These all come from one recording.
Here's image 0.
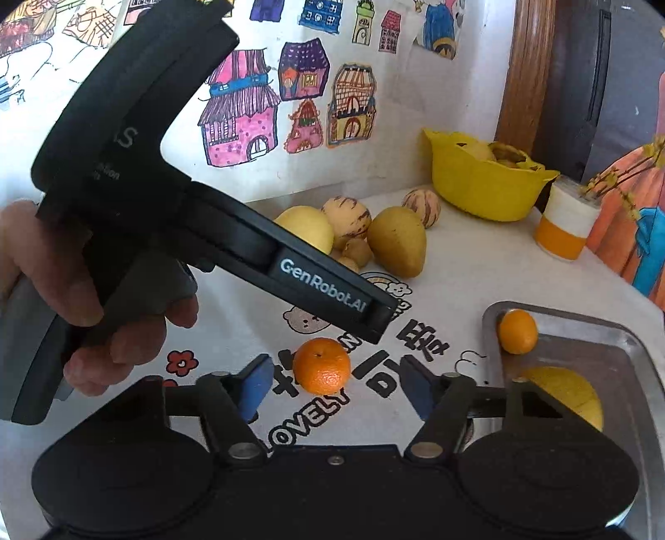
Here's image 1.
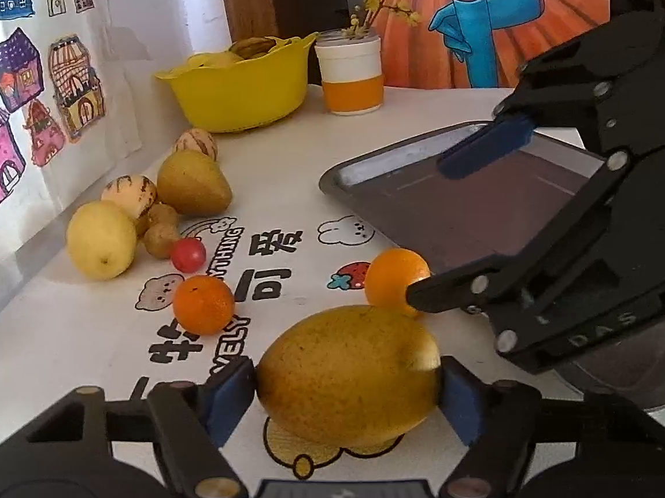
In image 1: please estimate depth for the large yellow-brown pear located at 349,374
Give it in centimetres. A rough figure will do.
13

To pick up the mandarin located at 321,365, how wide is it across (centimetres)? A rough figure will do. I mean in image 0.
3

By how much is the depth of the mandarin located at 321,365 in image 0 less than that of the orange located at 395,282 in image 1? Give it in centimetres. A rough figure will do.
3

